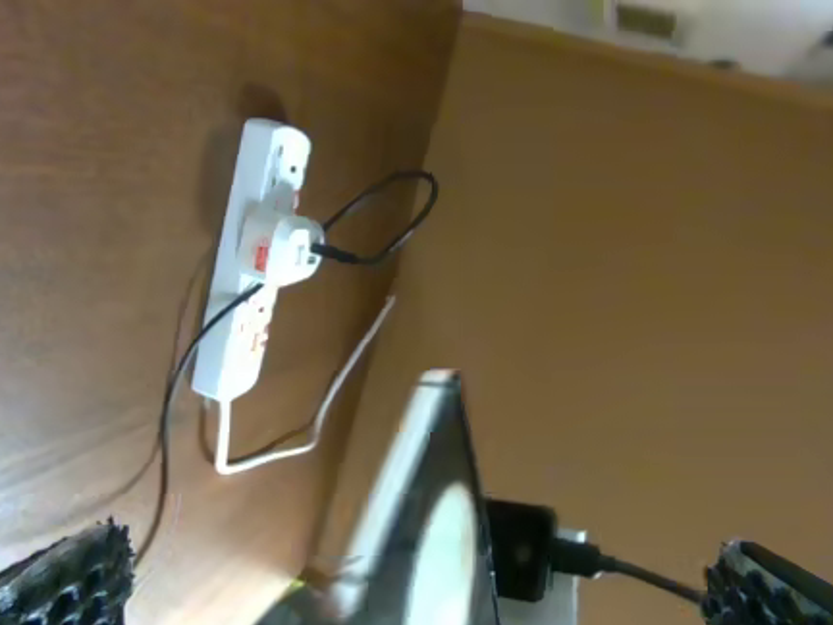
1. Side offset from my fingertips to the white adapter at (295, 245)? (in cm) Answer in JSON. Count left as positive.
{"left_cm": 9.2}
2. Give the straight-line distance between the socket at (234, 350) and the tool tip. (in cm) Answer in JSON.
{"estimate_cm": 39.6}
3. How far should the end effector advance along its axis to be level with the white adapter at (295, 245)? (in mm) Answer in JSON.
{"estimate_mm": 342}
